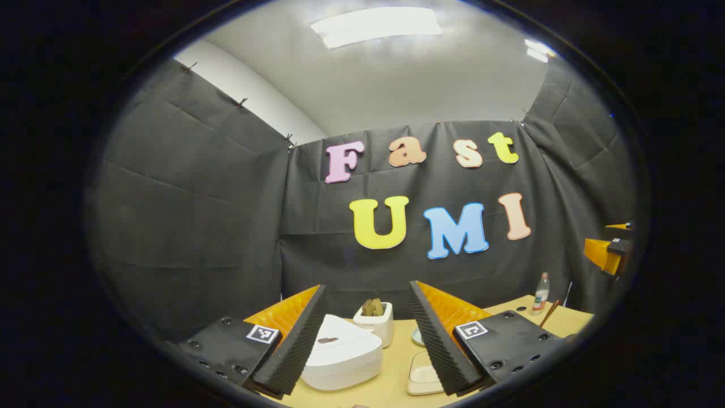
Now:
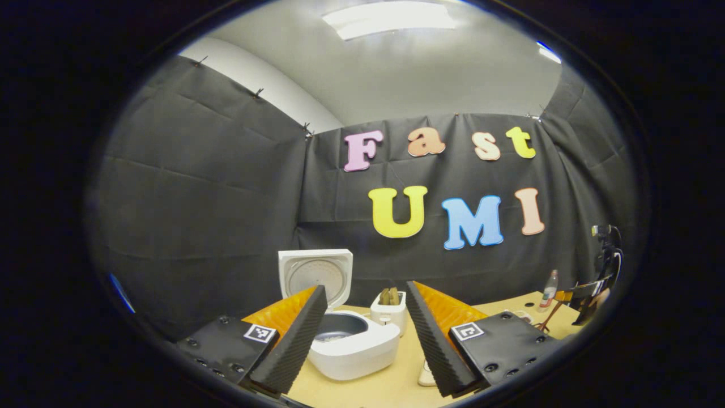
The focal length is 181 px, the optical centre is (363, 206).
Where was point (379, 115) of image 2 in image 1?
[362, 126]
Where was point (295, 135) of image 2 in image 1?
[278, 146]
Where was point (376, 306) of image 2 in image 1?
[359, 318]
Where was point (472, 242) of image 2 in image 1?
[457, 251]
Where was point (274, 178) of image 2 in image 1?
[256, 190]
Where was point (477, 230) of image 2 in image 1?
[461, 238]
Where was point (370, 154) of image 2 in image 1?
[351, 165]
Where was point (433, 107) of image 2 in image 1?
[415, 116]
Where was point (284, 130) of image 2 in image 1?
[267, 141]
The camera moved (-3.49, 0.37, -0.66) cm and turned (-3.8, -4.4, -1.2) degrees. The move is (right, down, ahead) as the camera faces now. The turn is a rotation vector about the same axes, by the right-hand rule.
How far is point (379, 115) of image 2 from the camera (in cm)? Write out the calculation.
In image 1: (362, 126)
Lens distortion: too large to triangulate
Depth ≈ 291.1 cm
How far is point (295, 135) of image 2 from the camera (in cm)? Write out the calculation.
In image 1: (278, 146)
Lens distortion: too large to triangulate
Depth ≈ 138.1 cm
